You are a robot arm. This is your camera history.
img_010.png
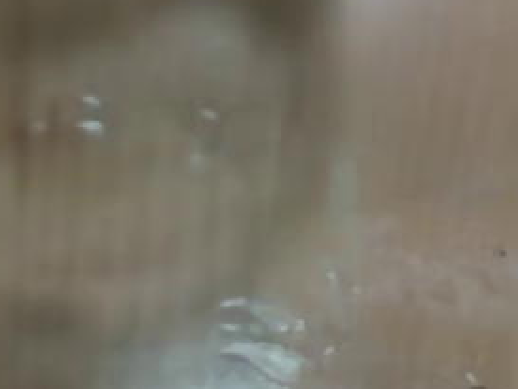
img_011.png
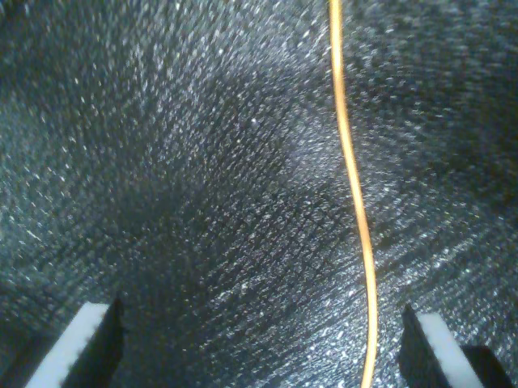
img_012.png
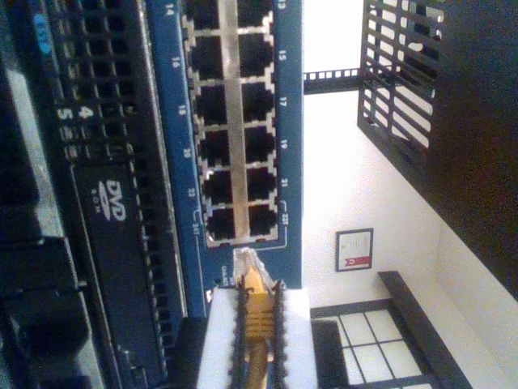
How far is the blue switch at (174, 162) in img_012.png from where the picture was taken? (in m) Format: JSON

{"answer_m": 0.155}

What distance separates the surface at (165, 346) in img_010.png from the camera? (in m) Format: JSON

{"answer_m": 0.206}

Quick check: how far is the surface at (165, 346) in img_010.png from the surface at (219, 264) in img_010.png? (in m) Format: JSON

{"answer_m": 0.017}

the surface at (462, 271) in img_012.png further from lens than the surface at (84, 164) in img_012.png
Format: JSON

{"answer": true}

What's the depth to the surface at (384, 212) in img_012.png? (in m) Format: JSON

{"answer_m": 4.194}

